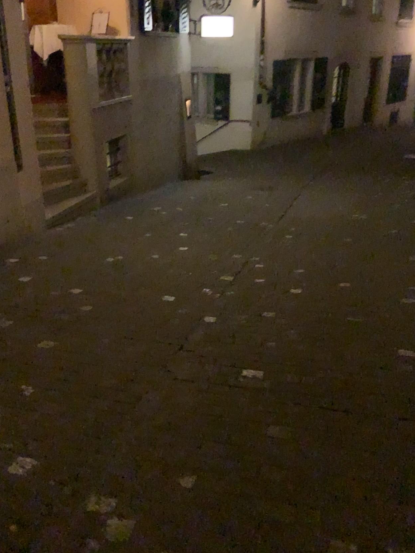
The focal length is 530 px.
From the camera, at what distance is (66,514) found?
6.35 ft

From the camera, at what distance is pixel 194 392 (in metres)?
2.83

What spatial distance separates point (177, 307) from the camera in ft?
13.3

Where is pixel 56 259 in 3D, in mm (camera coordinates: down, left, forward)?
(-157, 1397, 4939)

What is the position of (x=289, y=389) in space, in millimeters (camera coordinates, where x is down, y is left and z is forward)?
(601, -437, 2873)

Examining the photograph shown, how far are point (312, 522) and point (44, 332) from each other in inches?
84.3

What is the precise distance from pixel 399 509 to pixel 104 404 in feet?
4.61

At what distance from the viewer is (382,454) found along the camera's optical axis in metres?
2.32

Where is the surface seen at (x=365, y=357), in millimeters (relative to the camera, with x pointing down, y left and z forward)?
(487, -952, 3267)

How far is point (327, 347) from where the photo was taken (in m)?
3.41

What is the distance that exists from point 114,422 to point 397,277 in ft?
10.4

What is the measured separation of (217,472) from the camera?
2.18m

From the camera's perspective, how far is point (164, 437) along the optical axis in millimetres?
2424

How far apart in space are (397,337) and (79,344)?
2.06m

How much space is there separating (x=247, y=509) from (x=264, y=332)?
1.75m

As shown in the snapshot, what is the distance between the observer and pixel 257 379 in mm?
2981

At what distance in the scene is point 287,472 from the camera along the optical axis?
218cm

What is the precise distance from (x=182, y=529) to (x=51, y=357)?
1551 mm
